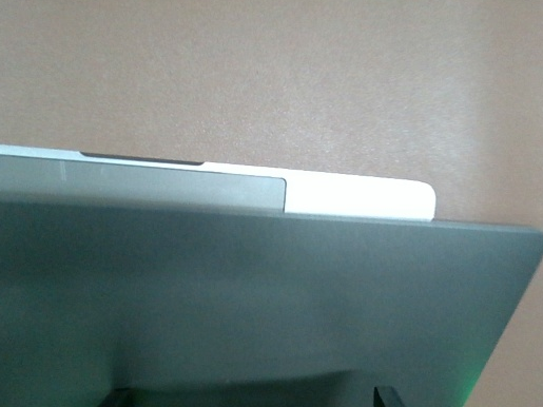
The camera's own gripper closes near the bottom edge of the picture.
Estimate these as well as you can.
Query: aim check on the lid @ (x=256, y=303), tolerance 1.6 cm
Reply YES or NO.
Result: NO.
